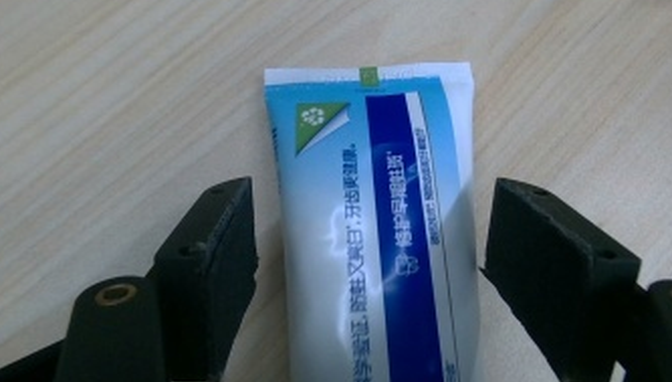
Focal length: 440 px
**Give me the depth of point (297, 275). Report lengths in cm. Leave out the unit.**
10.3

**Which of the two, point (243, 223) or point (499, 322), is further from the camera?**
point (499, 322)

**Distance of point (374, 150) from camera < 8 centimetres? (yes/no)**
no

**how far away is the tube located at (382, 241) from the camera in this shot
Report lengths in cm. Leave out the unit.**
10.4

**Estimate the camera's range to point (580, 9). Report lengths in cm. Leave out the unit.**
13.9

